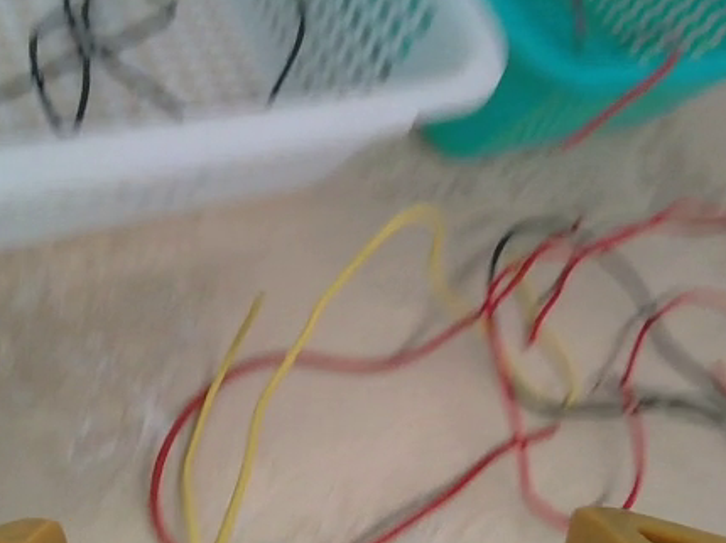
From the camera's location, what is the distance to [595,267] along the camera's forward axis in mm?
386

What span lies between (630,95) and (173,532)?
0.848 ft

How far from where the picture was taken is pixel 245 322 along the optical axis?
11.05 inches

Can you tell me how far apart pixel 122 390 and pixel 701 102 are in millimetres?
472

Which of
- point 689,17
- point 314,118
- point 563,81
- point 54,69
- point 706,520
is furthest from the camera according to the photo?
point 689,17

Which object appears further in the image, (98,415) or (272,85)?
(272,85)

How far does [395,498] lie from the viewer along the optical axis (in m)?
0.270

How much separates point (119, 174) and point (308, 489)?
147 millimetres

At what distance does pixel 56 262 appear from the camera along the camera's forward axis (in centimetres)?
25.9

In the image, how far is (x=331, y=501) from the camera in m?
0.259

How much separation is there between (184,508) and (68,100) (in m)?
0.187

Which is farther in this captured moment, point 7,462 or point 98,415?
point 98,415

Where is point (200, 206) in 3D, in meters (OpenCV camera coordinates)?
(-0.075, -0.029, 0.297)

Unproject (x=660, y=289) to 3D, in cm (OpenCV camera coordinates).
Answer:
(17.3, 1.1, 39.9)

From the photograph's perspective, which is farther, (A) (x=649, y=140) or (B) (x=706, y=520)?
(A) (x=649, y=140)

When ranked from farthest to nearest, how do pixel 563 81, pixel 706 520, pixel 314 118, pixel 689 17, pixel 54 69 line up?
pixel 689 17 > pixel 706 520 > pixel 54 69 > pixel 563 81 > pixel 314 118

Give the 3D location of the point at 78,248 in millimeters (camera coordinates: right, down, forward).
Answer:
(-119, -10, 266)

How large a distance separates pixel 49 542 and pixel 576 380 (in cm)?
29.7

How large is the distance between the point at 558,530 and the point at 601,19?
0.367 m

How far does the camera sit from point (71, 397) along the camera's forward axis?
0.778ft

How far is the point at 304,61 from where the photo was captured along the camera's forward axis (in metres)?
0.332

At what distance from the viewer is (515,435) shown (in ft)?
1.013

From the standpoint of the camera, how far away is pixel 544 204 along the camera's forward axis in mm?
394
